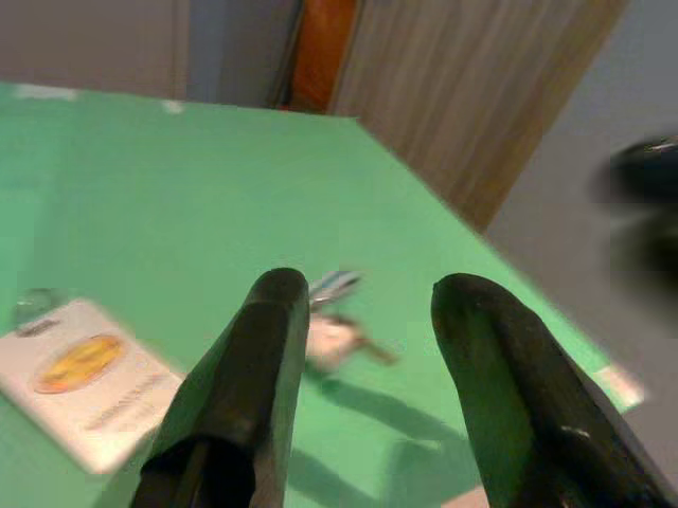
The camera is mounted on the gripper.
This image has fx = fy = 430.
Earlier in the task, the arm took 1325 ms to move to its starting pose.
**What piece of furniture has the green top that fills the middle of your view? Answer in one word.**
Table

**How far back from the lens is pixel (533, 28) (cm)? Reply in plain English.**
The depth is 85.1 cm.

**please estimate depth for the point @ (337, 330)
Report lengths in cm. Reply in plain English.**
Around 23.9 cm.

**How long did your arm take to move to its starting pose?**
It took 1325 ms to move to the starting pose.

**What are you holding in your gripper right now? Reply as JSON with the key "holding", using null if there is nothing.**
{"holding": null}

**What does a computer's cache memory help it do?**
Get frequently used data faster

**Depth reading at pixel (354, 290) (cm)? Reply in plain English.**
Roughly 29.2 cm from the viewpoint.

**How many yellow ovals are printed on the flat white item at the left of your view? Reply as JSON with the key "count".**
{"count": 1}

